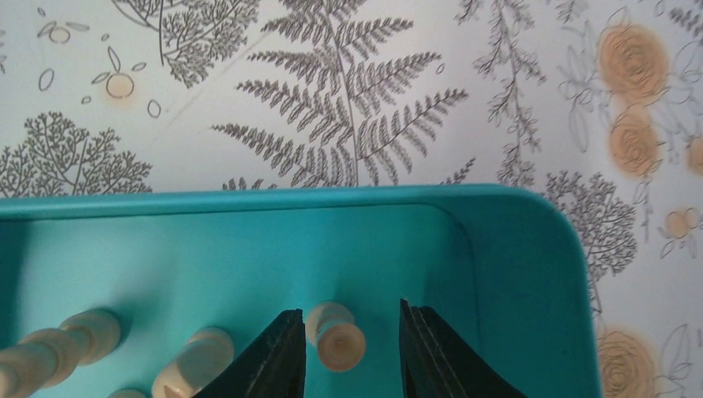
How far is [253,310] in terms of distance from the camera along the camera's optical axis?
123mm

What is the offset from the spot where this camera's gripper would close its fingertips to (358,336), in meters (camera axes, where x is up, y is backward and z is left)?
(-0.003, -0.004, 0.000)

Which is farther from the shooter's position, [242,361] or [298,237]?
[298,237]

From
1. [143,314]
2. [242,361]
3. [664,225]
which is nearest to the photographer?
[242,361]

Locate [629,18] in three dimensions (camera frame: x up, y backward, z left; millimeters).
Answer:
(90, -173, -136)

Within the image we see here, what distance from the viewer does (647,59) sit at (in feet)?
0.567

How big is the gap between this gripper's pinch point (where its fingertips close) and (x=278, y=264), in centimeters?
4.4

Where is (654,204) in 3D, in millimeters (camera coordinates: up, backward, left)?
(-1, -165, -141)

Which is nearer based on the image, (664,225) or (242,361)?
(242,361)

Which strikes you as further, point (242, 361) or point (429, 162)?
point (429, 162)

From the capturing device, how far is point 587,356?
0.082m

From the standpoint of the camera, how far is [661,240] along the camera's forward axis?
16.4cm

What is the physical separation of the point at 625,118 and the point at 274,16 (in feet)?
0.543

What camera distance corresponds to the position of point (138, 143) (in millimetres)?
124

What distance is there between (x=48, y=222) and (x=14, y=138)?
3.2 centimetres

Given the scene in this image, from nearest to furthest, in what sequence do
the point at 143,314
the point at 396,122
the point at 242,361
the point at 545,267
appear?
the point at 242,361, the point at 545,267, the point at 143,314, the point at 396,122

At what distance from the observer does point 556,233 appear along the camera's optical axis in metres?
0.089

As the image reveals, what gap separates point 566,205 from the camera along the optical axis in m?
0.156

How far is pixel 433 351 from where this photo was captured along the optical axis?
71 mm

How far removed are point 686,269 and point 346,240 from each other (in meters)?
0.162

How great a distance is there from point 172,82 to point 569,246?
0.137 metres

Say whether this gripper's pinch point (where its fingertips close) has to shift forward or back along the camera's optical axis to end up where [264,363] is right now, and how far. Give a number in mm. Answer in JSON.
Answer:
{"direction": "back", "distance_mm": 31}

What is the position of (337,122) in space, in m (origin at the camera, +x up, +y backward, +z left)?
(0.031, -0.139, 0.006)

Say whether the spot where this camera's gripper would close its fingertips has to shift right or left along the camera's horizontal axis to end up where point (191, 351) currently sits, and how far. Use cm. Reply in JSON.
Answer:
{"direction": "left", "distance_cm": 4.6}

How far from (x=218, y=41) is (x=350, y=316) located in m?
0.112

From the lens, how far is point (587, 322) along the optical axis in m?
0.082
